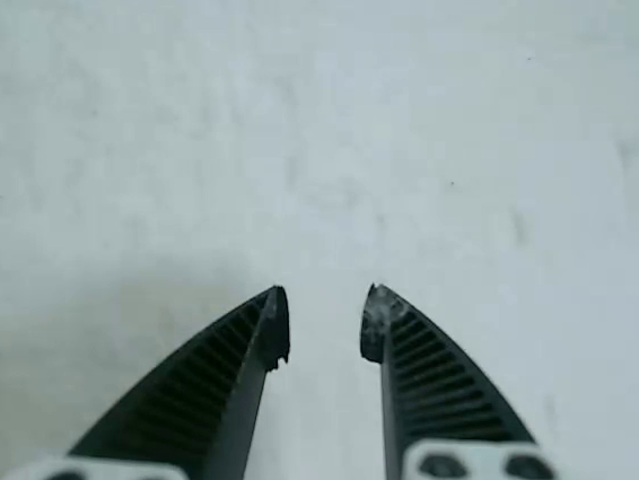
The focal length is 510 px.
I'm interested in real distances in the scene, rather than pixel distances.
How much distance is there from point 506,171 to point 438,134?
0.033 meters

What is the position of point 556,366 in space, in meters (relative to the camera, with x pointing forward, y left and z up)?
(0.201, -0.094, -0.050)

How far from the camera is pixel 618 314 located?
21.5 cm

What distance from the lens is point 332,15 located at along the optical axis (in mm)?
202

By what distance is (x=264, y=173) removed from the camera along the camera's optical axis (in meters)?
0.184

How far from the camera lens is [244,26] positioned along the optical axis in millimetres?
193

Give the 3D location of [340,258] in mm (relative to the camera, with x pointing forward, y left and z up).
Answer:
(186, -8, -7)

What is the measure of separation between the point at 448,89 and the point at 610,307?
115mm

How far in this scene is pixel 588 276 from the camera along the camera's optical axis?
21.5 centimetres

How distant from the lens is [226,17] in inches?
7.54

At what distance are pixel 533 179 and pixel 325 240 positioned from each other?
0.096m

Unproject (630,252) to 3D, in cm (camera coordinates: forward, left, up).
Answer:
(22.3, -13.7, -0.6)

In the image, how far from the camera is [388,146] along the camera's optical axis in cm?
19.9

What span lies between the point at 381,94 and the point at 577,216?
100mm

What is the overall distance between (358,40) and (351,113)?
1.23 inches

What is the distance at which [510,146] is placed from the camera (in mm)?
214

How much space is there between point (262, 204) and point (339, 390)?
0.070 meters

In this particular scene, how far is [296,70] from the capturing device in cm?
19.5
